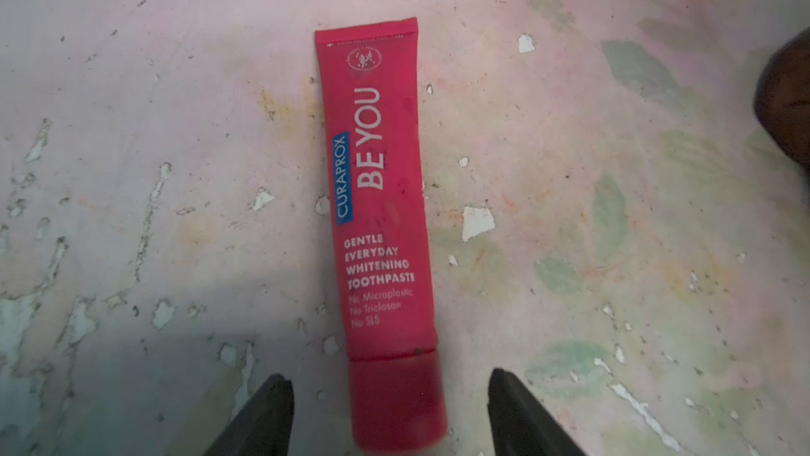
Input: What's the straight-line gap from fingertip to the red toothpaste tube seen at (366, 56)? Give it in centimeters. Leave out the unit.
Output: 10.6
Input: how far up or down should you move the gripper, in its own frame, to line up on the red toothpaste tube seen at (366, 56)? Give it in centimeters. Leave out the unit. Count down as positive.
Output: -7.5
